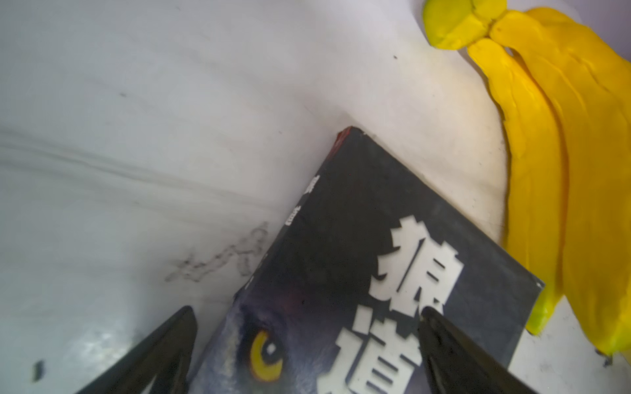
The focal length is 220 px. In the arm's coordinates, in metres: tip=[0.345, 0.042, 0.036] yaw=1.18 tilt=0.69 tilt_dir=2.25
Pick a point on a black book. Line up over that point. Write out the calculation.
Black book: at (341, 239)
Where the gripper would land: (310, 319)
Gap right in the picture ≈ 0.014 m
Gap up in the picture ≈ 0.032 m
Picture right, in the arm's axes = (cos(yaw), sin(yaw)) = (cos(1.18), sin(1.18)) = (0.381, 0.925)
Picture up, in the arm's axes = (-sin(yaw), cos(yaw)) = (-0.925, 0.381)
Move = gap right × picture right + gap up × picture up = 0.014 × (0.381, 0.925) + 0.032 × (-0.925, 0.381) = (-0.024, 0.025) m
New position = tip + move = (0.345, 0.042) + (-0.024, 0.025) = (0.321, 0.067) m
Distance to move = √((-0.024)² + 0.025²) = 0.035 m
Lined up to begin with (within 0.02 m)? 0.035 ≥ 0.02, so no
